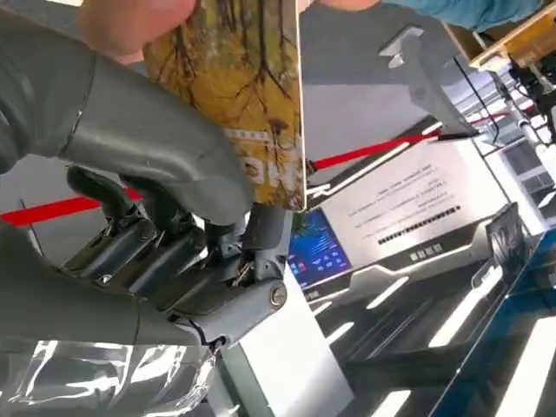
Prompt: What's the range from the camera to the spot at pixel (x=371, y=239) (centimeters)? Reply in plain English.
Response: In this image, the depth of the spot at pixel (x=371, y=239) is roughly 593.4 cm.

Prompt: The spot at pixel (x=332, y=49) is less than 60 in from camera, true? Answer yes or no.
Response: no

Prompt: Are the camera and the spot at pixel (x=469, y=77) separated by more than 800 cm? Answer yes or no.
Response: no

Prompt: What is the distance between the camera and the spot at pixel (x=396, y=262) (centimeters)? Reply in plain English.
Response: Along the camera's viewing axis, the spot at pixel (x=396, y=262) is 578.2 cm out.

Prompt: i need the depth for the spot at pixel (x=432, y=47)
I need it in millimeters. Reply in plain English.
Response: Relative to the camera, the spot at pixel (x=432, y=47) sits at a depth of 3691 mm.

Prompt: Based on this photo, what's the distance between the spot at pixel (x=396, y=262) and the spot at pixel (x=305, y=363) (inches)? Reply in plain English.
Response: Straight-line distance, the spot at pixel (x=396, y=262) to the spot at pixel (x=305, y=363): 114.1 in.

